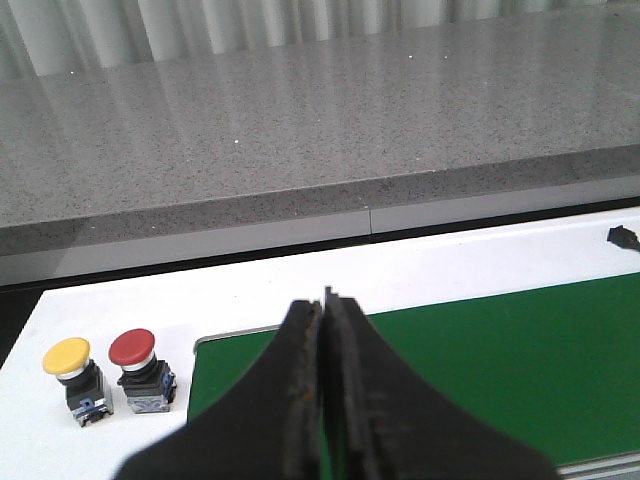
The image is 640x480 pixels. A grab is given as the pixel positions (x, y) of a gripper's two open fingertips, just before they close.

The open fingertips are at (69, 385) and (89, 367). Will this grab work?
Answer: No

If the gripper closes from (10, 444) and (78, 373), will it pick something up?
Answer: No

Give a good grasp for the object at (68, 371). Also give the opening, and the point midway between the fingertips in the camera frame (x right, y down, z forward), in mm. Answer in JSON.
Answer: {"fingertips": [[45, 397], [111, 356]], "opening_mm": 60, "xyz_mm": [-215, 141, 441]}

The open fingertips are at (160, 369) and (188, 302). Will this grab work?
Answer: No

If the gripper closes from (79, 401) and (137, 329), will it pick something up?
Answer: No

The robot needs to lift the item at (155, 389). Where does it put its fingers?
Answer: [[116, 401], [163, 338]]

